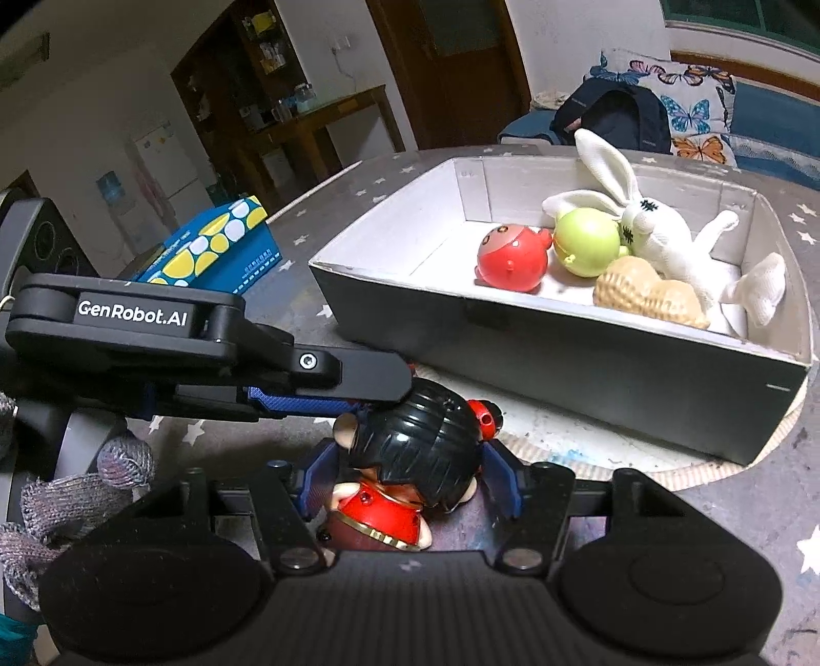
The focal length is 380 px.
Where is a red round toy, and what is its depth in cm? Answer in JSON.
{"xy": [513, 259], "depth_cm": 22.9}
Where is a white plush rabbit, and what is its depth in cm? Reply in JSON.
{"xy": [661, 231], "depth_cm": 19.9}
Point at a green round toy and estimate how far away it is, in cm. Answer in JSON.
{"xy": [587, 241], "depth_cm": 22.5}
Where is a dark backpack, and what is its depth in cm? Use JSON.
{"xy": [610, 113], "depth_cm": 92.1}
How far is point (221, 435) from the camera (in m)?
0.257
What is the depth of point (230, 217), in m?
0.379
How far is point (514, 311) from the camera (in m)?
0.156
